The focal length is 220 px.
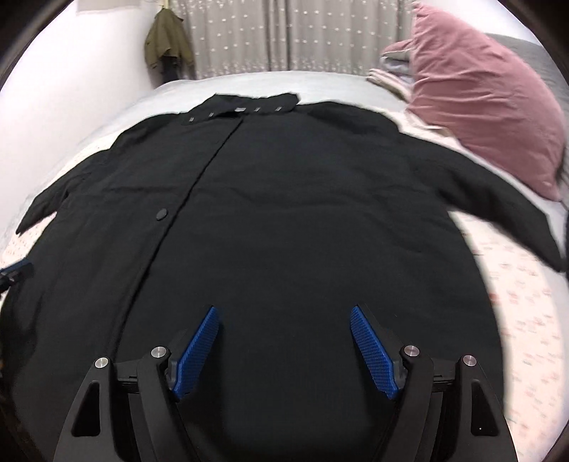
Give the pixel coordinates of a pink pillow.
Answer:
(479, 96)

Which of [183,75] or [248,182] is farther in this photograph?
[183,75]

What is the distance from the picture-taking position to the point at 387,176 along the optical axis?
224mm

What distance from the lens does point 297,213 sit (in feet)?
0.639

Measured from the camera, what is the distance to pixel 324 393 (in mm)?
104

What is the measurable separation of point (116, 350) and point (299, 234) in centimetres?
17.8

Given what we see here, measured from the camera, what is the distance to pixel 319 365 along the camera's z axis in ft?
0.380

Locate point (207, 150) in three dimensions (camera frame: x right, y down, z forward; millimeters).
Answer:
(-107, -134, 263)

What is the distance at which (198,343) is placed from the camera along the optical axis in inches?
3.51

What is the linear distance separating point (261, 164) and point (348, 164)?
103mm

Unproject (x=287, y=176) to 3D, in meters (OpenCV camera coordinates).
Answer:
(0.002, -0.077, 0.226)

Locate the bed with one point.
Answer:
[526,320]

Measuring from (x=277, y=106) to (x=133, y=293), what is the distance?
0.379 m

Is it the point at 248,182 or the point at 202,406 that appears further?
the point at 248,182

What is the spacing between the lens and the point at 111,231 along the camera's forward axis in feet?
0.620

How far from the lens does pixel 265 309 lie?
0.142m

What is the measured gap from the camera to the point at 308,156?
0.251 m

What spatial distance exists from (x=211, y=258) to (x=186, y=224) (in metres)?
0.049

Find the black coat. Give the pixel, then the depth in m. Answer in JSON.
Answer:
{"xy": [284, 221], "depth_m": 0.190}

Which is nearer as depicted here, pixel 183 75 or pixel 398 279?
pixel 398 279
